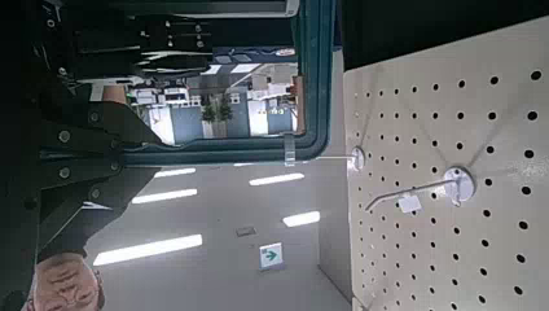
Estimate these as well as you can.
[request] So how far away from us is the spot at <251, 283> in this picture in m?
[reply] 3.0
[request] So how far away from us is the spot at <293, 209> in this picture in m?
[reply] 3.8
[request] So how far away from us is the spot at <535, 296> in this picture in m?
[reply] 0.2
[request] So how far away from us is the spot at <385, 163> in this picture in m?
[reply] 0.4
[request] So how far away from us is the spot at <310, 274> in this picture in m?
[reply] 3.1
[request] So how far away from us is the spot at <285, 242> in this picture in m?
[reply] 3.4
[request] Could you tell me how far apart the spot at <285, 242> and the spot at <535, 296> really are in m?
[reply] 3.3
